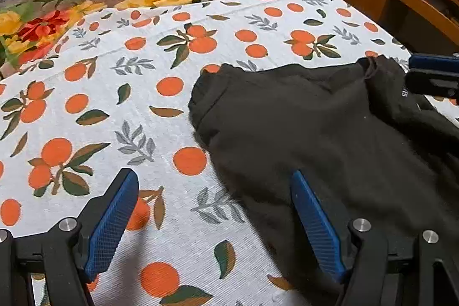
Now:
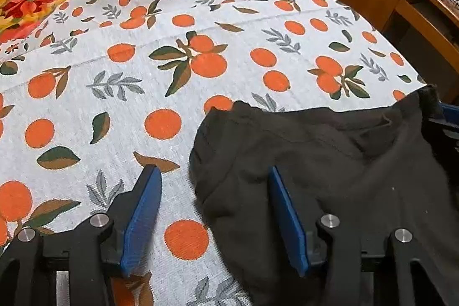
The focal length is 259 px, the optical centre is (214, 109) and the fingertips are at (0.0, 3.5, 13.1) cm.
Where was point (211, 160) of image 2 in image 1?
[201, 99]
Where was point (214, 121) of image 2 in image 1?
[206, 79]
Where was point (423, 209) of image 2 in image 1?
[398, 141]
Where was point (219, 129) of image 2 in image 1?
[209, 82]
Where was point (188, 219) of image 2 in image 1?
[190, 146]
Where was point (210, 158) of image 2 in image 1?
[201, 99]
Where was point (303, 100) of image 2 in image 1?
[279, 62]
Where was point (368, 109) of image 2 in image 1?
[339, 65]
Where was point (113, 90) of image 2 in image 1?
[131, 68]
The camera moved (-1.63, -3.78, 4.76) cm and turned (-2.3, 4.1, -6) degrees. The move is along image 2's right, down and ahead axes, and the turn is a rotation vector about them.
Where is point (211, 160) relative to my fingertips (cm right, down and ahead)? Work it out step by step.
In image 1: (201, 99)
Lens distortion: small
With the camera's turn undone = (201, 99) rotated by (2.3, -4.1, 6) degrees = (184, 86)
Shift in y = 86 - 160 = -74 px
Pixels from centre = 86 - 109 = -23 px
Depth = (focal length × move down - pixels from centre × move ahead) / shift = (259 × (-3.78) - (-23) × 4.76) / (-74) = (-979.02 - (-109.48)) / (-74) = -869.54 / (-74) = 11.8 cm
Right of the camera = (x - centre x) × depth / focal length = (211 - 214) × 11.8 / 259 = -0.1 cm
Down from the camera = (y - centre y) × depth / focal length = (160 - 109) × 11.8 / 259 = 2.3 cm
From the fingertips = (right, down, depth) - fingertips = (-0.1, 2.3, 11.8) - (0.0, 3.5, 13.1) = (-0.1, -1.2, -1.3) cm
Would closing now pinch that exact spot? maybe
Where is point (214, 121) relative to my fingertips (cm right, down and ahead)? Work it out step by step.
In image 1: (206, 79)
Lens distortion: small
With the camera's turn undone = (206, 79) rotated by (2.3, -4.1, 6) degrees = (191, 67)
Shift in y = 67 - 121 = -54 px
Pixels from centre = 67 - 109 = -42 px
Depth = (focal length × move down - pixels from centre × move ahead) / shift = (259 × (-3.78) - (-42) × 4.76) / (-54) = (-979.02 - (-199.92)) / (-54) = -779.1 / (-54) = 14.4 cm
Right of the camera = (x - centre x) × depth / focal length = (214 - 214) × 14.4 / 259 = 0.0 cm
Down from the camera = (y - centre y) × depth / focal length = (121 - 109) × 14.4 / 259 = 0.7 cm
From the fingertips = (right, down, depth) - fingertips = (0.0, 0.7, 14.4) - (0.0, 3.5, 13.1) = (0.0, -2.8, 1.3) cm
Would closing now pinch that exact spot? no
